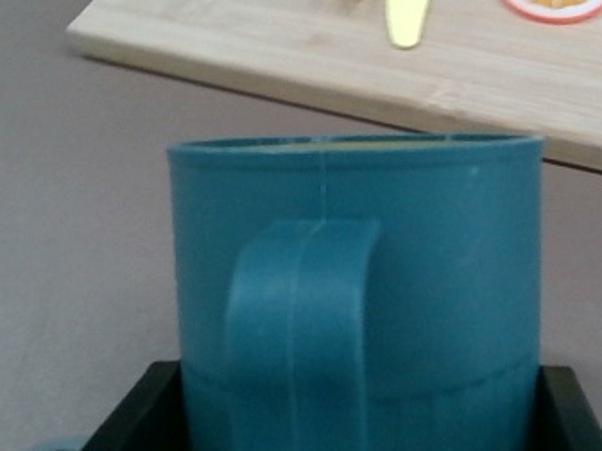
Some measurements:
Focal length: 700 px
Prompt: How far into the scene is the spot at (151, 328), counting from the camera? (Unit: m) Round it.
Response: 0.26

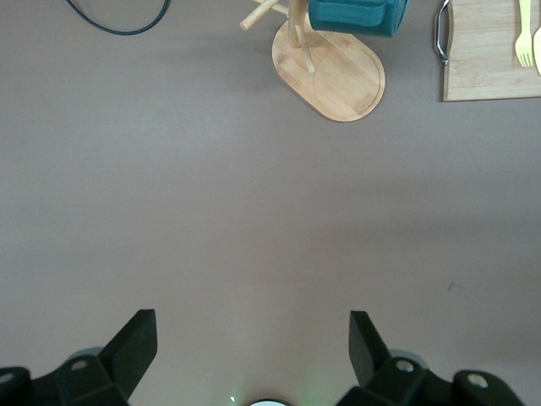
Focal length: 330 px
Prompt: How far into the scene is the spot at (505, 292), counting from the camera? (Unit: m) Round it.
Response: 0.65

